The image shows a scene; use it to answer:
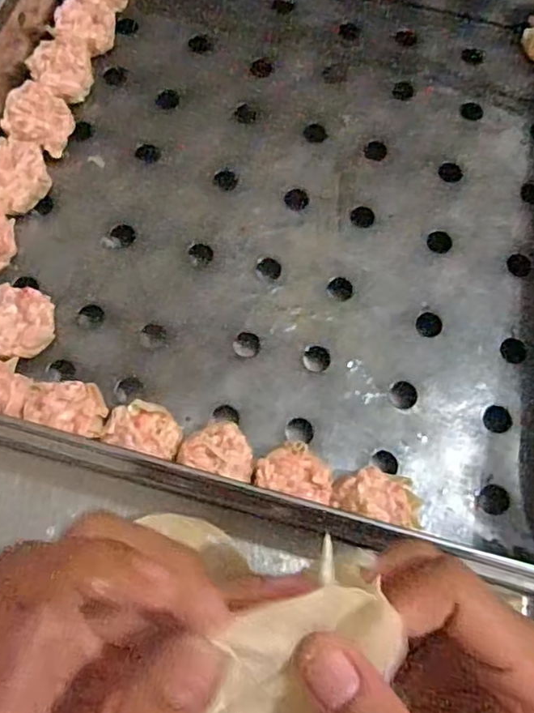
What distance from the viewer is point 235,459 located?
30.2cm

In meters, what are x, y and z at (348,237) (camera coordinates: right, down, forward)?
(0.053, -0.079, 0.376)

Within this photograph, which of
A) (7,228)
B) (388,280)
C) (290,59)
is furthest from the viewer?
(290,59)

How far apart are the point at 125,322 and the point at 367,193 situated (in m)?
0.181

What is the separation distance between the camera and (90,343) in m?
0.342

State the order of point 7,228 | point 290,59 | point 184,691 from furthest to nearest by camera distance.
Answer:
point 290,59 > point 7,228 > point 184,691

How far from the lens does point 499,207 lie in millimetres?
385

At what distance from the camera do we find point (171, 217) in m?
0.371

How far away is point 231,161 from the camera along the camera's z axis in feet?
1.257

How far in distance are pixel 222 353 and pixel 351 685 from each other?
0.208 m

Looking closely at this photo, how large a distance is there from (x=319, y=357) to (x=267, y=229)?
91mm

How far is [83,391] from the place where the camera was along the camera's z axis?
0.307 m

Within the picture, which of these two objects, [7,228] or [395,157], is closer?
[7,228]

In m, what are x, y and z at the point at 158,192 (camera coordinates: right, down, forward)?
(-0.072, -0.110, 0.376)

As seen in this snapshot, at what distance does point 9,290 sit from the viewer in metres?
0.319

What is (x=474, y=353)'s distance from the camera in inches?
14.01

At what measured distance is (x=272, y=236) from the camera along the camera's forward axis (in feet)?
1.219

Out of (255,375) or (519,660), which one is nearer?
(519,660)

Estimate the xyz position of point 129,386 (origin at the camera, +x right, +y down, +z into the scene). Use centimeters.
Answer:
(-8.1, 1.6, 33.4)

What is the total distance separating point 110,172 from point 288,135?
0.406 ft

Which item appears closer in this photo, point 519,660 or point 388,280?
point 519,660

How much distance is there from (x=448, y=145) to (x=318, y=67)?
0.109 m
